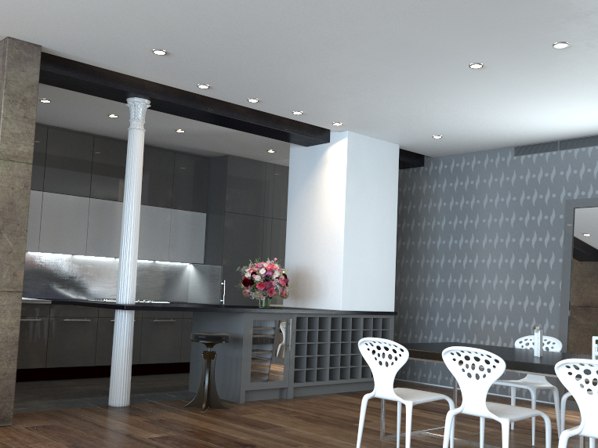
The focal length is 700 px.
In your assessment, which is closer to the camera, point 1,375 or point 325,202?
point 1,375

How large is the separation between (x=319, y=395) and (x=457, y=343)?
6.95 feet

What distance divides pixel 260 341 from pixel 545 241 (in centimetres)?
353

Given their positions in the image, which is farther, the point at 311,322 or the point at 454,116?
the point at 311,322

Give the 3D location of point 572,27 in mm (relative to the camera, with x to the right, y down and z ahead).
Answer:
(1864, -1343, 4777)

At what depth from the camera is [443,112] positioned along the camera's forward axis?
7070 millimetres

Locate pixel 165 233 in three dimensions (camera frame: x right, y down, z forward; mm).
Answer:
(-1806, 133, 9397)

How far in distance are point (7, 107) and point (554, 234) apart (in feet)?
19.3

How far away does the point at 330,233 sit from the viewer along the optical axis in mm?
8053

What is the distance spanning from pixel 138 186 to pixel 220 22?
7.19 ft

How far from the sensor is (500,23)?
4759 mm

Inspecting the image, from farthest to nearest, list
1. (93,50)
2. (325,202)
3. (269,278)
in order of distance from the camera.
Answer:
(325,202)
(269,278)
(93,50)

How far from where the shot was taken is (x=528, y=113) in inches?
274

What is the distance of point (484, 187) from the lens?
871 centimetres

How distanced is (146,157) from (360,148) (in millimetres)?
2963

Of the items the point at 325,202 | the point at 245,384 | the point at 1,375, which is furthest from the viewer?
the point at 325,202

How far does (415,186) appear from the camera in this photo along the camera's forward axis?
31.2ft

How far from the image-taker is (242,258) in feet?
32.0

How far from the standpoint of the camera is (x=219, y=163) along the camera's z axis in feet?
32.1

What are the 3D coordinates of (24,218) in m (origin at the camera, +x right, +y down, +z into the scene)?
(-2.15, -0.04, 5.41)

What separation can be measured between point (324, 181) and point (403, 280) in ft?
7.00

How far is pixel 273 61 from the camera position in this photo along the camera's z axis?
5.73m

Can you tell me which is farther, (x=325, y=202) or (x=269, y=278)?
(x=325, y=202)
